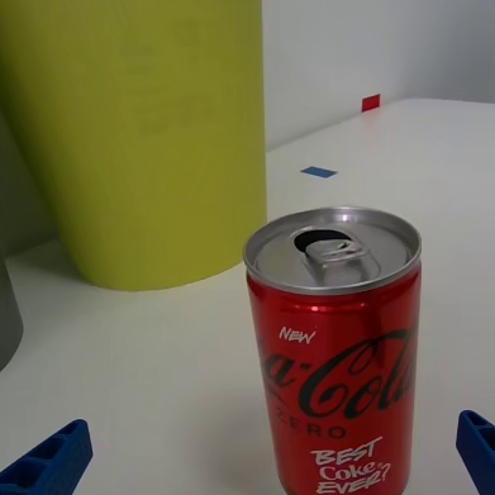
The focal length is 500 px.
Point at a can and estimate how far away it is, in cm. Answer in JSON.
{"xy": [334, 362], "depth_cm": 13.7}
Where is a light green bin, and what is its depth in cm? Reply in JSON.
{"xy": [128, 84], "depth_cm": 26.6}
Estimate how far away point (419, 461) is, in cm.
20.1
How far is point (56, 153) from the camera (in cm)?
29.6
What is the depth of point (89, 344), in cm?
29.6
